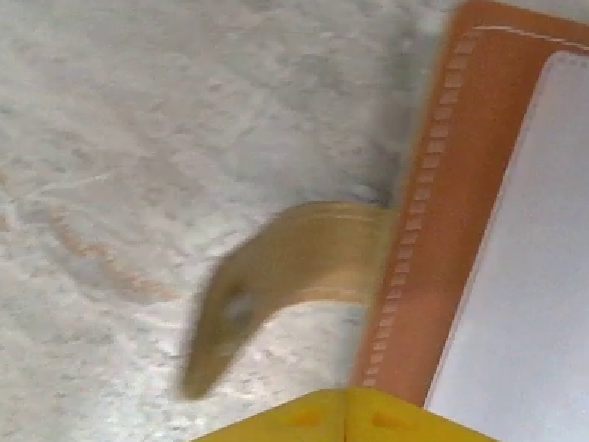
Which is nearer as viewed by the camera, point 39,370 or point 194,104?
point 194,104

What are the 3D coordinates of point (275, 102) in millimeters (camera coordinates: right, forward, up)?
(-4, 116, 23)

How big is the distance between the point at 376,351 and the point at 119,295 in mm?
59

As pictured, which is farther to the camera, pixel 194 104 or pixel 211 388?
pixel 211 388

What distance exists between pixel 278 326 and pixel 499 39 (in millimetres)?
77

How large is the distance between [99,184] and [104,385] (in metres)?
0.052

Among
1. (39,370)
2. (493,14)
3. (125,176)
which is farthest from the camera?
(39,370)

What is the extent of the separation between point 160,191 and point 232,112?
0.023 meters

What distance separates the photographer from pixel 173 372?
14.3 cm

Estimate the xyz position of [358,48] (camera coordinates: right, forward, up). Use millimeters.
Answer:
(12, 110, 33)

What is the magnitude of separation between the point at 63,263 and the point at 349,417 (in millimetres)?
82

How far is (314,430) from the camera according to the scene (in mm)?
76

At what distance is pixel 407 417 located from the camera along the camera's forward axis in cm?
7.9

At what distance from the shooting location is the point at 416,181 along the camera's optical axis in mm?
112

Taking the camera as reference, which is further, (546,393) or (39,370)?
(39,370)

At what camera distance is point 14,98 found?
121mm

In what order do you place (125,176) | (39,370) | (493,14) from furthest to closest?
1. (39,370)
2. (125,176)
3. (493,14)

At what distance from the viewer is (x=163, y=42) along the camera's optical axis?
114 millimetres

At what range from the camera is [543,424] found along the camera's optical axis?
0.430 ft

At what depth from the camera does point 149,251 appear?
0.430ft

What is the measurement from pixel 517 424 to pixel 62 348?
107 mm

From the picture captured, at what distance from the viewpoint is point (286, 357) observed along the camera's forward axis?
0.453 feet

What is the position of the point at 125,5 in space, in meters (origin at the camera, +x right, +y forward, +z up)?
(-0.032, 0.112, 0.041)
